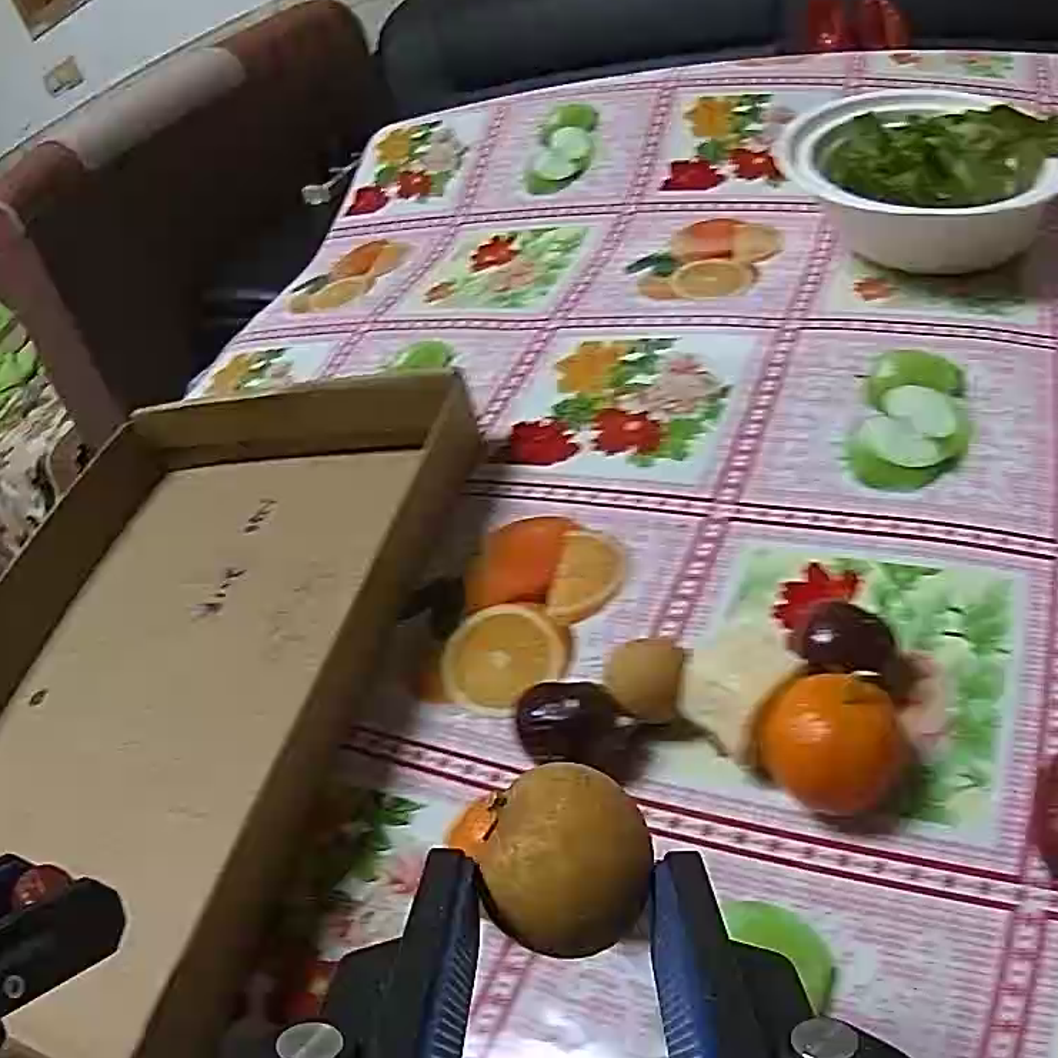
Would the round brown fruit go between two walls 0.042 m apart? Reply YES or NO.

YES

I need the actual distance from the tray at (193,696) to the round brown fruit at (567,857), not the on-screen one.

Just about 0.238 m.

